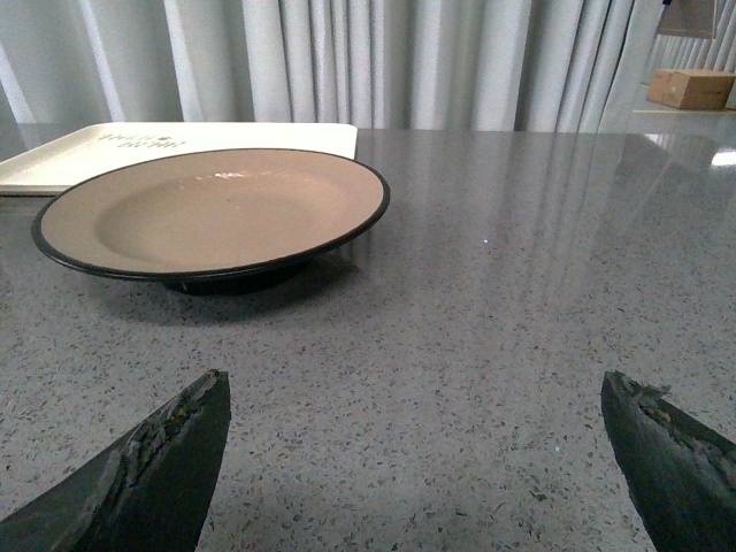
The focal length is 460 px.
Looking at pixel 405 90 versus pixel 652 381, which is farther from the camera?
pixel 405 90

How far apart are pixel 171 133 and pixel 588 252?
0.57 m

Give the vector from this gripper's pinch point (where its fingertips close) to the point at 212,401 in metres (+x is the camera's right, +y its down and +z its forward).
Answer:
(-0.038, 0.001, -0.012)

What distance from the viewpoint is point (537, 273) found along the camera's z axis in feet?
1.05

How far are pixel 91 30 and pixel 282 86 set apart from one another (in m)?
0.28

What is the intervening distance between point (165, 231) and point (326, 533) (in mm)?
248

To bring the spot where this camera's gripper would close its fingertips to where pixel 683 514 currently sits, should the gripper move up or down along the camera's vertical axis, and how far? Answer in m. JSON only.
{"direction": "down", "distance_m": 0.017}

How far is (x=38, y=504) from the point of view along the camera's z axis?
6.2cm

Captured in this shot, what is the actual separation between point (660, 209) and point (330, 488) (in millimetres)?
407

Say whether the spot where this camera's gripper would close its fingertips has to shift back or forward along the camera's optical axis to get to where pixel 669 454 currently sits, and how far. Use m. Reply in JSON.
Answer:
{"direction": "back", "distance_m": 0.021}

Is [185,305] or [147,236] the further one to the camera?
[147,236]

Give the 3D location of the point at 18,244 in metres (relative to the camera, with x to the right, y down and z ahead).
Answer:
(-0.274, -0.029, 0.355)

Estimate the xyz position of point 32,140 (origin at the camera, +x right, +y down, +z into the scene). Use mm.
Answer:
(-473, -198, 639)

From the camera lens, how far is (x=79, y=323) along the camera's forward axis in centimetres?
26.4

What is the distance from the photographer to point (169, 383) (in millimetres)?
222

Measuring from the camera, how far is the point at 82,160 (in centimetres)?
54.4

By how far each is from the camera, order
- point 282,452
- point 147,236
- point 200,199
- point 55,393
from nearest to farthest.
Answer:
point 282,452
point 55,393
point 147,236
point 200,199

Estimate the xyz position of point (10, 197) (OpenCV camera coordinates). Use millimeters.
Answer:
(-354, -83, 449)

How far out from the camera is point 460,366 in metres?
0.23

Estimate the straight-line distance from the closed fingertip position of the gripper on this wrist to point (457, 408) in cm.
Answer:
11.8

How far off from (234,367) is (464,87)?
61.2 centimetres

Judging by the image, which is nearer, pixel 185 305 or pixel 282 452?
pixel 282 452

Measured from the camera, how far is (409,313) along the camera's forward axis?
0.28 metres

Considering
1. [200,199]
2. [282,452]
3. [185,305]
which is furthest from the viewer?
[200,199]

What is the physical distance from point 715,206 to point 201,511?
51.3 cm

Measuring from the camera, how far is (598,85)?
64.1 centimetres

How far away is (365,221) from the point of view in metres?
0.28
